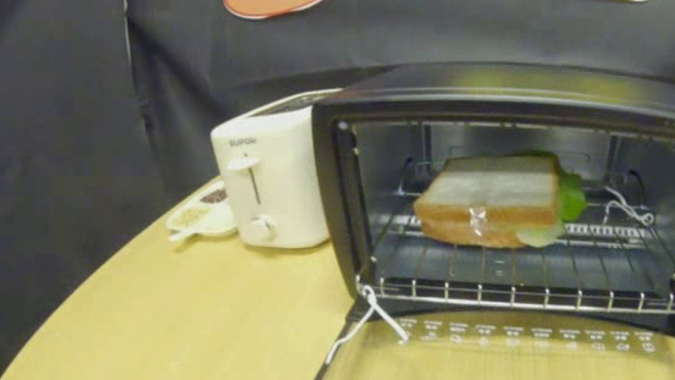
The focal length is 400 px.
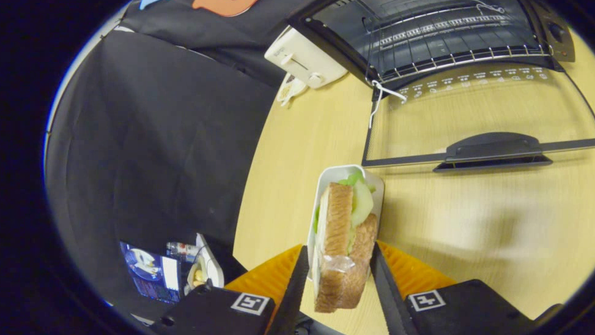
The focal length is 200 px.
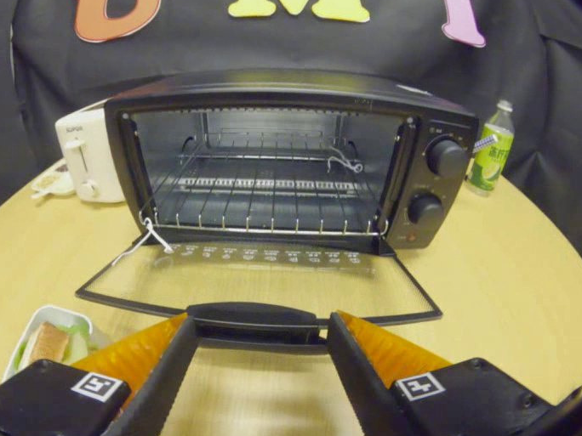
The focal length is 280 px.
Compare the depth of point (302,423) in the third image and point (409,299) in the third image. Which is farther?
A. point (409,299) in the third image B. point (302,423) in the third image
A.
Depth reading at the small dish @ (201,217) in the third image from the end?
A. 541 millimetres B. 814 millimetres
A.
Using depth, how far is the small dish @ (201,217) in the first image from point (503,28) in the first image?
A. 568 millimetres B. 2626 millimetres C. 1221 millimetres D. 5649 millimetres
A.
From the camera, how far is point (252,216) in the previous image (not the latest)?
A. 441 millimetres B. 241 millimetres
A.
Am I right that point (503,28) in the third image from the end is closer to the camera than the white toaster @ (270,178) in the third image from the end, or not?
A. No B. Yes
A.
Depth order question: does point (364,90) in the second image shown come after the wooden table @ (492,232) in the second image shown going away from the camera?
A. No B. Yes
B.
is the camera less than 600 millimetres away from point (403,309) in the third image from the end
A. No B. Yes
B.
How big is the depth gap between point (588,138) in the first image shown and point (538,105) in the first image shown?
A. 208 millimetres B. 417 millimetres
A.
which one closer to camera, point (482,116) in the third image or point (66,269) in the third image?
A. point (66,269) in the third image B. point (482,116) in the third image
A.
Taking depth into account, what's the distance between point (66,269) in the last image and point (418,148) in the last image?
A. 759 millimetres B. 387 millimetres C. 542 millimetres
B.
